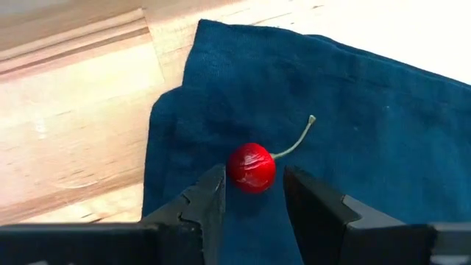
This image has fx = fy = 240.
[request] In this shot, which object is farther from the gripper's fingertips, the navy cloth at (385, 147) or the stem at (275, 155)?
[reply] The navy cloth
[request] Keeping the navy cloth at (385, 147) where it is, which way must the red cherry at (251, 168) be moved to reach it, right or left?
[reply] Right
